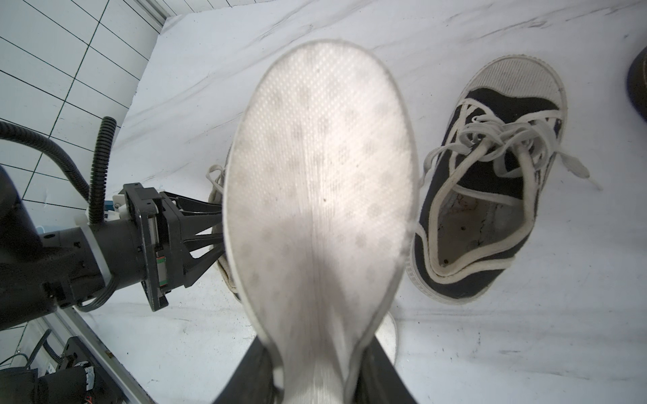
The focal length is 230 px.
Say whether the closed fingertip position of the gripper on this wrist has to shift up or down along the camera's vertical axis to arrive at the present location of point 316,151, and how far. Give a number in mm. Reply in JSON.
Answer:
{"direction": "up", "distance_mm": 67}

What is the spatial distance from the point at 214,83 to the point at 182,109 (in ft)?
0.31

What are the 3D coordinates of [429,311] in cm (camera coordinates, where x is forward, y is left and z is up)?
(24.1, -12.3, -11.0)

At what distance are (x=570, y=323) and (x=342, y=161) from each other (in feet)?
0.90

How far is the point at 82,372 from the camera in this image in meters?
0.40

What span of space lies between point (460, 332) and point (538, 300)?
74 millimetres

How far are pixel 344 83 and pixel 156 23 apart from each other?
2.892 feet

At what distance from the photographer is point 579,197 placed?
21.6 cm

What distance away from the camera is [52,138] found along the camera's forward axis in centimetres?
53.2

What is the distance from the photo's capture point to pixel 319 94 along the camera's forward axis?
0.240 ft

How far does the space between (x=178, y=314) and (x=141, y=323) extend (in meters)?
0.09

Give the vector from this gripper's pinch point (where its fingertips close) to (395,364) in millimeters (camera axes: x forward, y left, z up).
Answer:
(146, -86, -111)

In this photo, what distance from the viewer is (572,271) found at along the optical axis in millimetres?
207

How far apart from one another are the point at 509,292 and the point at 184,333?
1.420 feet

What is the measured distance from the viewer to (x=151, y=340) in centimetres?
38.1

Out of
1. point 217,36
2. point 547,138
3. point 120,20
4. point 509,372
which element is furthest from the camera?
point 120,20

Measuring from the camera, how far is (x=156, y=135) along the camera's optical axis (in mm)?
512

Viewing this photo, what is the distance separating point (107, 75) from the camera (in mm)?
591

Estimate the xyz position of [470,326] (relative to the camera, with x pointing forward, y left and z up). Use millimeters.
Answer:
(225, -156, -116)

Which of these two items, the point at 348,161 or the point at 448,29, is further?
the point at 448,29

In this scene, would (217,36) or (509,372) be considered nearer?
(509,372)

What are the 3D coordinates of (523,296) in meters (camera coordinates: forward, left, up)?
(0.216, -0.200, -0.084)

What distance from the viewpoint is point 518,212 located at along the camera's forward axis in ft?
0.58

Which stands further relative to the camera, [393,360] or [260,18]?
[260,18]

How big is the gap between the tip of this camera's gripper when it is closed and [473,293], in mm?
168

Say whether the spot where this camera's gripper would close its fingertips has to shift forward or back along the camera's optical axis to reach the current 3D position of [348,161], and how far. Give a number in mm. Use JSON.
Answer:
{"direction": "back", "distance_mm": 18}

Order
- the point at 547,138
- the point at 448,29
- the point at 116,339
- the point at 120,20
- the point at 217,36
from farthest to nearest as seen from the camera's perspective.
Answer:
1. the point at 120,20
2. the point at 217,36
3. the point at 116,339
4. the point at 448,29
5. the point at 547,138
